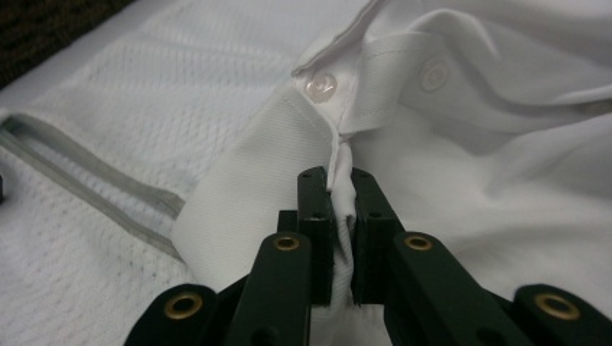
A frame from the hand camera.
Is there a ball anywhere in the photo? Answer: No, there is no ball in view.
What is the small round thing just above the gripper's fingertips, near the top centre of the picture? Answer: It is a small, pale button.
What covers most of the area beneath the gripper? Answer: White fabric
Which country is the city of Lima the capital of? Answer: Peru
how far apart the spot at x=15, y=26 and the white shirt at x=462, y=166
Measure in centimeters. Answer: 31.0 cm
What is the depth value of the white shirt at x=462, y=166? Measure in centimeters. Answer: 16.8 cm
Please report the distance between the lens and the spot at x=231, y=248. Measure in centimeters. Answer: 12.1 cm
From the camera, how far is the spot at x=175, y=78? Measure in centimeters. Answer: 21.0 cm
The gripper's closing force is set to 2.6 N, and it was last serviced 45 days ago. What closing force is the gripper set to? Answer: 2.6 N
